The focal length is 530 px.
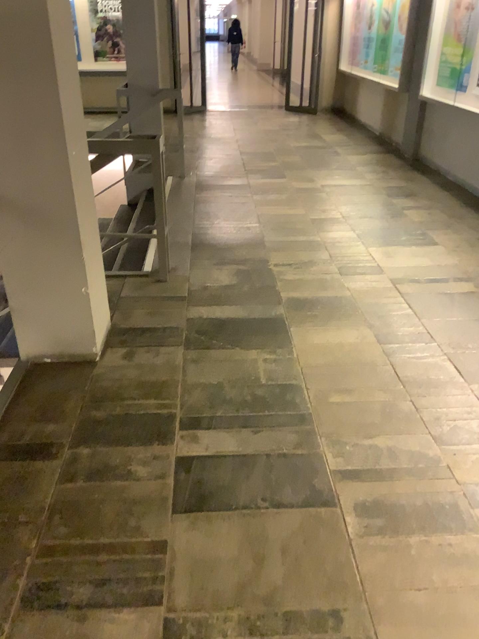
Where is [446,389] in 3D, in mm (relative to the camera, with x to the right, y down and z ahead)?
(968, 357, 2463)

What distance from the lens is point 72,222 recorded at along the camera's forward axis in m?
2.38

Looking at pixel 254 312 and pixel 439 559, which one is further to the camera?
pixel 254 312

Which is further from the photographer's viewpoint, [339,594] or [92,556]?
[92,556]

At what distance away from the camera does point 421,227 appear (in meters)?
4.54

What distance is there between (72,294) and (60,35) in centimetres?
110

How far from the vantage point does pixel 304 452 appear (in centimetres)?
209

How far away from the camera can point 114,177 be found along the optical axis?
2770 mm

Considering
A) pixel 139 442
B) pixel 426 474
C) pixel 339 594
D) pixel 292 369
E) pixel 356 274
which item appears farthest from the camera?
pixel 356 274

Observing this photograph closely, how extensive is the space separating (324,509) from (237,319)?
140 cm

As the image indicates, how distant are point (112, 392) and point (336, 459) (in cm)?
106

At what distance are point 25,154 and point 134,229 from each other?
8.15 feet

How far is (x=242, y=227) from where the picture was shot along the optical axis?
448 cm

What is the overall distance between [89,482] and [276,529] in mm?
704

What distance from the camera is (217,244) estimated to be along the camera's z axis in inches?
162

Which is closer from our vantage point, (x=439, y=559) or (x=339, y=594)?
(x=339, y=594)

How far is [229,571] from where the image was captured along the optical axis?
5.29 feet

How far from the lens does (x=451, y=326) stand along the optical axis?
117 inches

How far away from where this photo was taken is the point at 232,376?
2541 mm

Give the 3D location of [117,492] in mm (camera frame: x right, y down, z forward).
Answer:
(-435, 642, 1899)

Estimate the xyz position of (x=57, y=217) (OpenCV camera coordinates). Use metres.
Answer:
(-0.79, -0.42, 2.31)

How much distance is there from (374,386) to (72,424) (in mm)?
1367

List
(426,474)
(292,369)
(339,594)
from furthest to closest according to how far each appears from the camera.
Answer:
(292,369) > (426,474) > (339,594)
